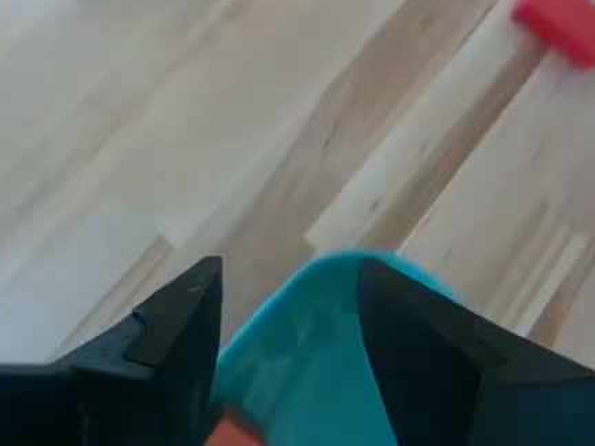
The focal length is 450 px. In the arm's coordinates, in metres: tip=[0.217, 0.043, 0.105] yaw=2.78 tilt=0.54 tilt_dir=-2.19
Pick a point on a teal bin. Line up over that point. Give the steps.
Teal bin: pixel (295, 379)
Where the gripper would land: (240, 281)
Gap right in the image ≈ 0.027 m
Gap up in the image ≈ -0.049 m
Image right, in the arm's axes = (cos(yaw), sin(yaw)) = (cos(2.78), sin(2.78)) = (-0.935, 0.354)
Image up, in the arm's axes = (-sin(yaw), cos(yaw)) = (-0.354, -0.935)
Move = gap right * image right + gap up * image up = 0.027 * (-0.935, 0.354) + (-0.049) * (-0.354, -0.935) = (-0.008, 0.055) m
Goal = tip + move = (0.217, 0.043) + (-0.008, 0.055) = (0.209, 0.098) m
Distance to move = sqrt((-0.008)^2 + 0.055^2) = 0.056 m
Lined up already (within 0.02 m)? 0.056 >= 0.02, so no
